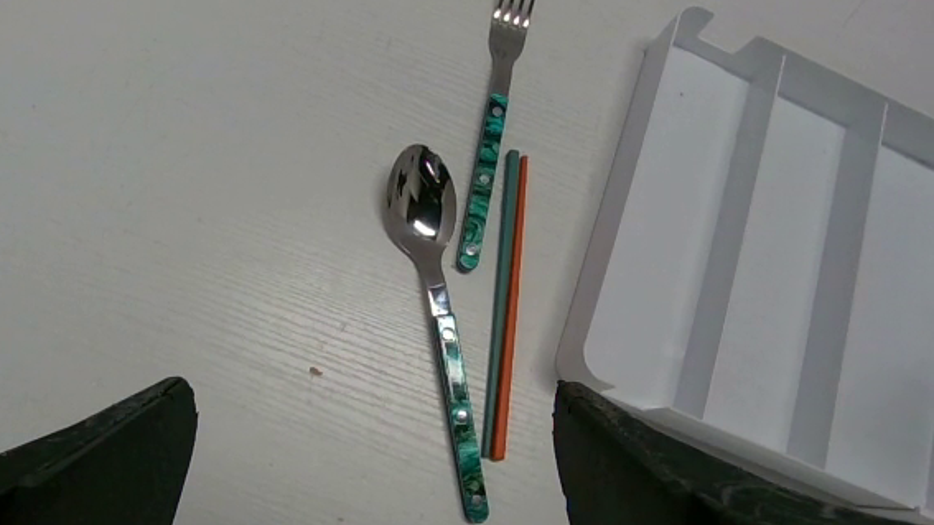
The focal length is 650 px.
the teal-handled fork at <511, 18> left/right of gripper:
right
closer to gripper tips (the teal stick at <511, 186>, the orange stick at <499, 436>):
orange stick
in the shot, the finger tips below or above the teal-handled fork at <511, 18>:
below
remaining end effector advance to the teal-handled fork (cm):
34.5
